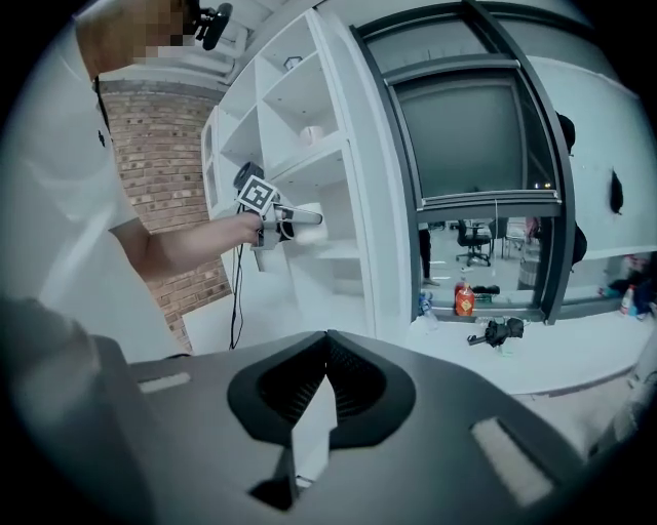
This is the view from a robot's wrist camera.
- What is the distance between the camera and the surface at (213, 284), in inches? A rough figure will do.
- 38 in
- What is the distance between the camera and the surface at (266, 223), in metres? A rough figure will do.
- 0.31 m
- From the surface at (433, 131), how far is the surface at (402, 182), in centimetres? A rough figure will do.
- 38 cm
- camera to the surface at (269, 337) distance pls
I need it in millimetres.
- 479 mm
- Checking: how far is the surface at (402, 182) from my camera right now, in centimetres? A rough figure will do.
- 71 cm
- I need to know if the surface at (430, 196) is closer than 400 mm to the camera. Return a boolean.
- false
